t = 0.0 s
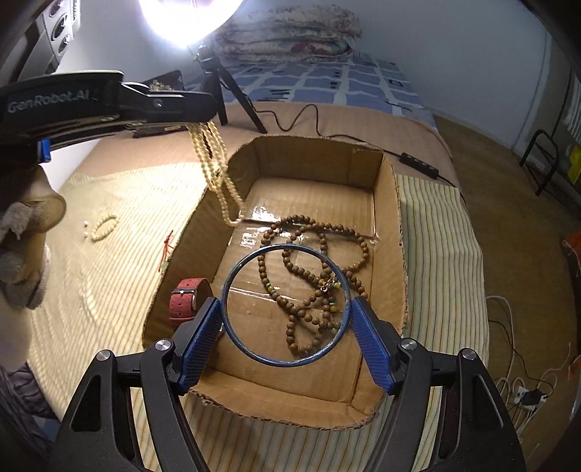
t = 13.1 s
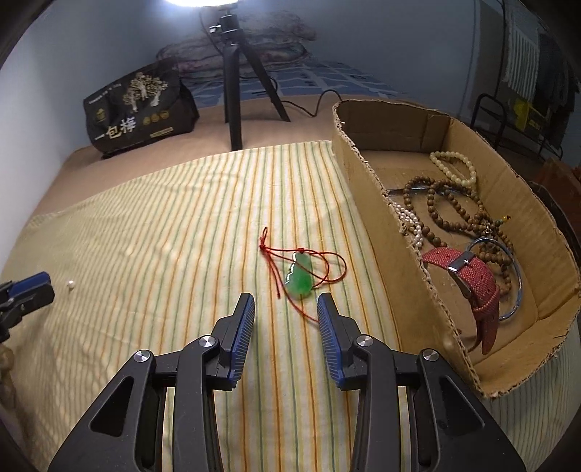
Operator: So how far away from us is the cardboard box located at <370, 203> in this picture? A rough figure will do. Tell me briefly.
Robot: Maybe 127 millimeters.
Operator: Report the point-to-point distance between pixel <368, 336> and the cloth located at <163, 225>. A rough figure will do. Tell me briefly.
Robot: They're about 188 millimeters apart.
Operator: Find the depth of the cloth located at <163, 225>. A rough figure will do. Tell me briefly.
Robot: Maybe 186 millimeters.
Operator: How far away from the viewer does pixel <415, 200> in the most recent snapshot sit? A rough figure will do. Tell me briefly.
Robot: Its depth is about 177 millimeters.
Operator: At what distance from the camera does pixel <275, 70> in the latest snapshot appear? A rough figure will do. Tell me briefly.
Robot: Approximately 802 millimeters.
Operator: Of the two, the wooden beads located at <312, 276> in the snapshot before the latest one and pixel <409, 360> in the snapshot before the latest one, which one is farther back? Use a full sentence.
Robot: My answer is the wooden beads located at <312, 276> in the snapshot before the latest one.
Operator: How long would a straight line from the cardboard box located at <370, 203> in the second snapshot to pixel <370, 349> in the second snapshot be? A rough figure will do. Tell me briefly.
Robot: 86 millimeters
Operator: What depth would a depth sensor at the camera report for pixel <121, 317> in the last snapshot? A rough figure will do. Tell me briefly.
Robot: 130 millimeters, roughly.
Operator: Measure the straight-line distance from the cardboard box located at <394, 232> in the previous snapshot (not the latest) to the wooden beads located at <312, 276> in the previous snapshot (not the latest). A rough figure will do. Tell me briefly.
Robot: Roughly 83 millimeters.
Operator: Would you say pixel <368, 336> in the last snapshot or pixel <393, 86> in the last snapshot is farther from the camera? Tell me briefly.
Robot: Pixel <393, 86> in the last snapshot.
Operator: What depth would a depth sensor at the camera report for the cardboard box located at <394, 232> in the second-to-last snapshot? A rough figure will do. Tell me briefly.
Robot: 173 millimeters, roughly.
